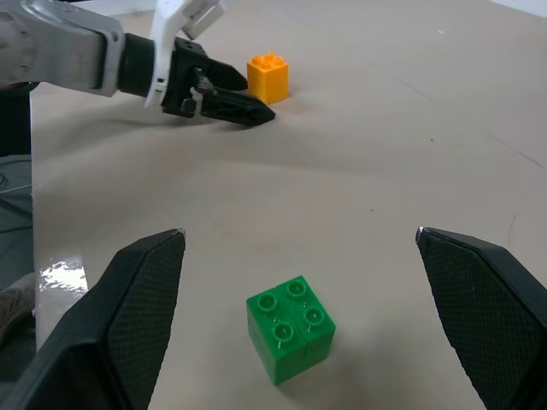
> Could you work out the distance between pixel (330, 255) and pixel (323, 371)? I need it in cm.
about 7cm
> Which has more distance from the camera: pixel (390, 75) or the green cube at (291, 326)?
pixel (390, 75)
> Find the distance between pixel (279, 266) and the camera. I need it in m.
about 0.21m
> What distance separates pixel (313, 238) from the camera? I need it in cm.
about 22cm
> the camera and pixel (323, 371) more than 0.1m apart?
yes
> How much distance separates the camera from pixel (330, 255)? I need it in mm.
about 213mm
